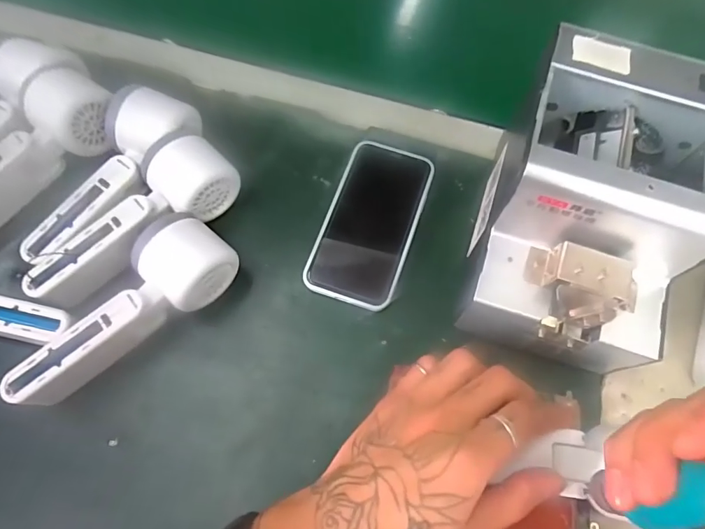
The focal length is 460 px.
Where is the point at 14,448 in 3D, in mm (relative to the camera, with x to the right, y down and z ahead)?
(-236, 129, 342)

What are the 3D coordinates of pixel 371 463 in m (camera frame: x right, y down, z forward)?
(0.011, 0.108, 0.251)

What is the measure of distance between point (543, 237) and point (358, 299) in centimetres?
14.8

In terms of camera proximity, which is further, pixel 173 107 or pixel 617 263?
pixel 173 107

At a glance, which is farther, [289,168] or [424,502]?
[289,168]

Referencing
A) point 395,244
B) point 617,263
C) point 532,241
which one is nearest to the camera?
point 617,263

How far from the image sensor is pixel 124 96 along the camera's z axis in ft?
1.229

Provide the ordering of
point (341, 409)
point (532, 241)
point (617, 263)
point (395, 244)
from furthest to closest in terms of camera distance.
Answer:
point (395, 244) → point (341, 409) → point (532, 241) → point (617, 263)

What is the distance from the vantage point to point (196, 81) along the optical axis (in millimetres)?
434

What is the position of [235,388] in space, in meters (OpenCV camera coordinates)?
(-0.087, 0.092, 0.353)

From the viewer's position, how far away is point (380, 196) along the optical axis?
0.396 metres

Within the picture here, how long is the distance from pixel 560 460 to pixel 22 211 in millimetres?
445

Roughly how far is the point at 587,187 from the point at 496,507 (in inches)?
7.13

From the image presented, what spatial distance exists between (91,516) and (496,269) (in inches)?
12.64

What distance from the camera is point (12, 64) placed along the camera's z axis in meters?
0.400

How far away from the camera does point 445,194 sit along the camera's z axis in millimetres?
403

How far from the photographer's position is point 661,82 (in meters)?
0.266

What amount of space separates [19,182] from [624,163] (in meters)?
0.436

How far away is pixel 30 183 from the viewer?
15.23 inches

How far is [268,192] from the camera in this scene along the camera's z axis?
0.407 meters

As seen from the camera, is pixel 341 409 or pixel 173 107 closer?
pixel 341 409

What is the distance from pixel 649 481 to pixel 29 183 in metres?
0.454

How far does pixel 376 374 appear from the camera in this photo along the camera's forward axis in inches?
14.03
